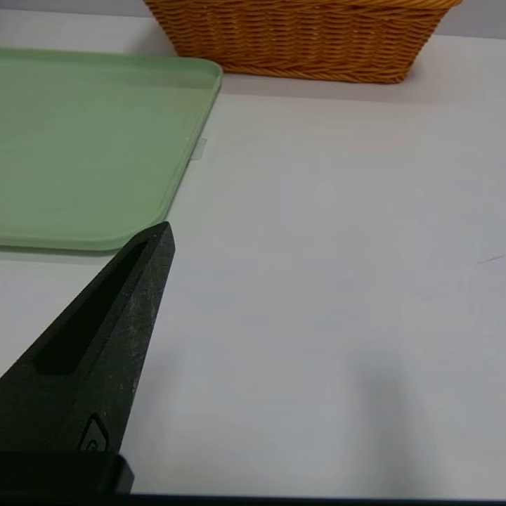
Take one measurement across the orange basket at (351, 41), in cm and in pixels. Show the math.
Real span ≈ 23.7 cm
Opposite edges: (171, 41), (426, 41)
Apparent span = 426 - 171 = 255 px
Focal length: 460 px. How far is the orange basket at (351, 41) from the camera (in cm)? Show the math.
Distance = focal length · real span / apparent span = 460 · 23.7 / 255 = 42.8 cm
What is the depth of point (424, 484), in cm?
17.8
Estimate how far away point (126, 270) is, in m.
0.10
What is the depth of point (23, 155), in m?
0.33
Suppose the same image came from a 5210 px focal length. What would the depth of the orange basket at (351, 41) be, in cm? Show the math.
Distance = focal length · real span / apparent span = 5210 · 23.7 / 255 = 484.2 cm
